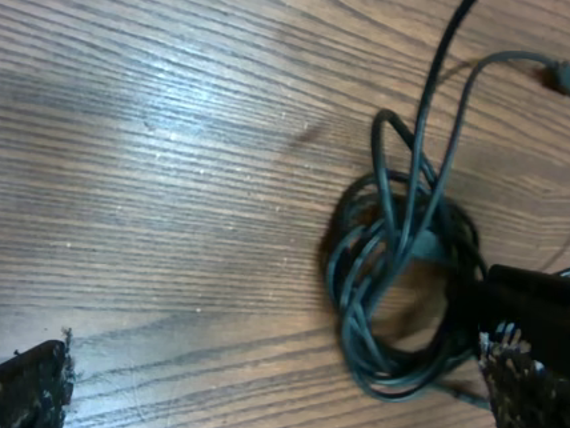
(1) Is point x=243, y=256 located more distant from the camera compared to point x=44, y=287? (Y/N)
Solution: Y
(2) Is point x=203, y=387 located more distant from the camera compared to point x=549, y=315? (Y/N)
Solution: Y
(3) Is point x=121, y=55 located more distant from the camera compared to point x=480, y=7? (Y/N)
Solution: N
(4) What's the distance to point x=384, y=202 from the camera position?
Solution: 0.228m
(5) What's the straight distance from point x=121, y=55 over to point x=203, y=387?
Solution: 0.154m
